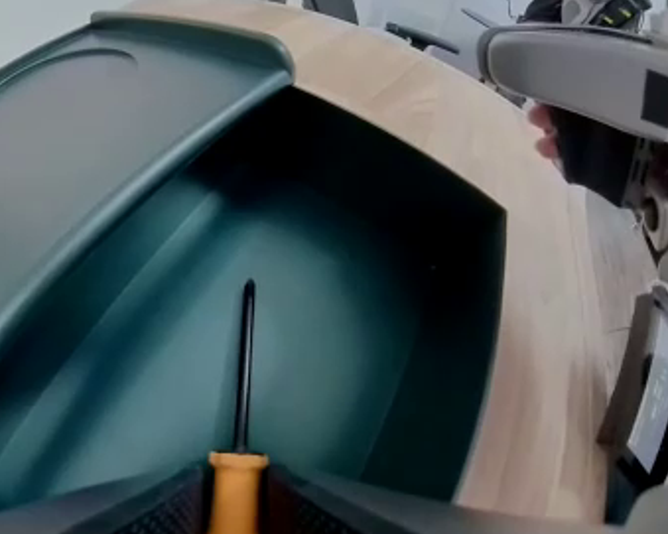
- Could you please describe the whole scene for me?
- A screwdriver with an orange handle and a dark shaft is at the bottom of the view, over a dark green container. The container sits on a light wooden surface, and a green panel or lid is at the upper left. On the right, some fingers are visible by a grey and black device, with more equipment around it.
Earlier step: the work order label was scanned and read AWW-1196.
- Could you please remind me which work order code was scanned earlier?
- AWW-1196
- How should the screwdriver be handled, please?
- Hold it by the handle, minding the tip.
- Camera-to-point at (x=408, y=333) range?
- ~6.0 inches.
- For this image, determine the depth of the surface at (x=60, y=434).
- ~2.7 inches.
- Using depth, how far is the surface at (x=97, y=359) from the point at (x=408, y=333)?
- ~5.8 inches.
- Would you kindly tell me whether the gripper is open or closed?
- Closed around the handle
